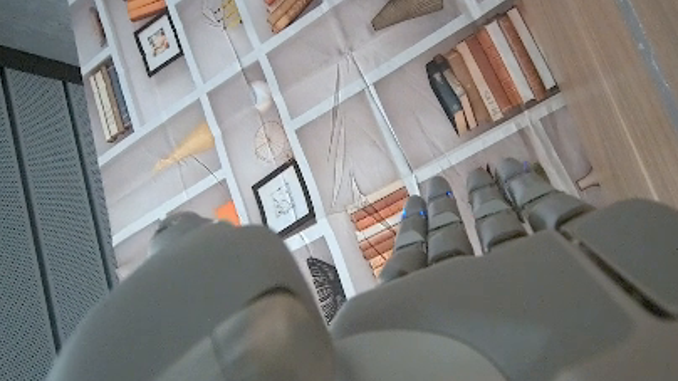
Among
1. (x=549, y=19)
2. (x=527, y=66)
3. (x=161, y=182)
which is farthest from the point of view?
(x=161, y=182)

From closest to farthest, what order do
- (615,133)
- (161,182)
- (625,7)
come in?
(625,7), (615,133), (161,182)

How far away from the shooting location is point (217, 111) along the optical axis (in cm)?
72.8

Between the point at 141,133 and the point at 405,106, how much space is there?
53.9 cm

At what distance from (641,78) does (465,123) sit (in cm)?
28.1

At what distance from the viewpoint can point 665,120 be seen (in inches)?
9.83

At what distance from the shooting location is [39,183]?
1401 mm

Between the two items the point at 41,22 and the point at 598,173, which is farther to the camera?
the point at 41,22

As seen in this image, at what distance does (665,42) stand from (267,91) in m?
0.585

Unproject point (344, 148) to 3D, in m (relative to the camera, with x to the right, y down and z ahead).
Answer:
(0.013, -0.065, 0.616)

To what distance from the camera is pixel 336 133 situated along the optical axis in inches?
24.56

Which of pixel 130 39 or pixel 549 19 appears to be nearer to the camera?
pixel 549 19

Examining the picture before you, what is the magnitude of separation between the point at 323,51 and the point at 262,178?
9.01 inches

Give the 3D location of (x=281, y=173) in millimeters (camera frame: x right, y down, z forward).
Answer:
(-95, -28, 663)

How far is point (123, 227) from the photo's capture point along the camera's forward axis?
0.804 m

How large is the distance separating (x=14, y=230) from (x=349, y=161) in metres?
1.216

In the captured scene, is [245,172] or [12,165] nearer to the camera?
[245,172]

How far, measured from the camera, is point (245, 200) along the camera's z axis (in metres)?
0.689

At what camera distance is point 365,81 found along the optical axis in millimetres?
607

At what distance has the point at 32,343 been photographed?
123.5 cm

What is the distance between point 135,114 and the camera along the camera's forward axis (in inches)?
31.98

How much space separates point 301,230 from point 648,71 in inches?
20.06

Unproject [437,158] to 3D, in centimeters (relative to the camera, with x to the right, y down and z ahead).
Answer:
(15.1, -4.5, 55.1)
